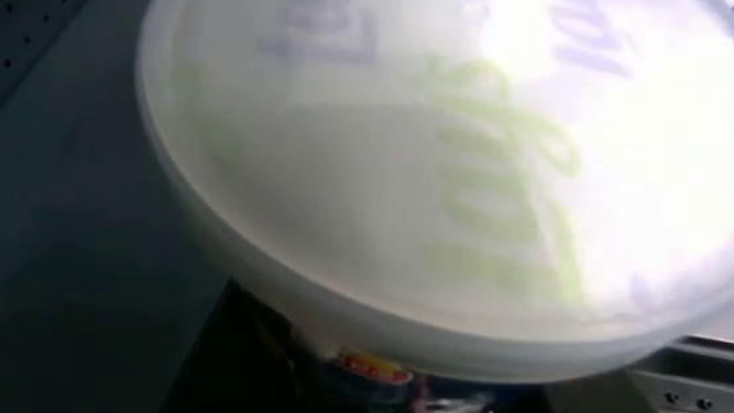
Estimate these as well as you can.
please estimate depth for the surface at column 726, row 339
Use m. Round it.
Approximately 0.39 meters.
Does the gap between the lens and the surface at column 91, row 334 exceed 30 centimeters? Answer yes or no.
no
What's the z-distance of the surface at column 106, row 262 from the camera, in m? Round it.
The camera is 0.23 meters from the surface at column 106, row 262.
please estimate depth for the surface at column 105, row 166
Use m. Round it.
The depth is 0.26 meters.
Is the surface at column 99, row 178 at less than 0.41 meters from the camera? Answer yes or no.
yes
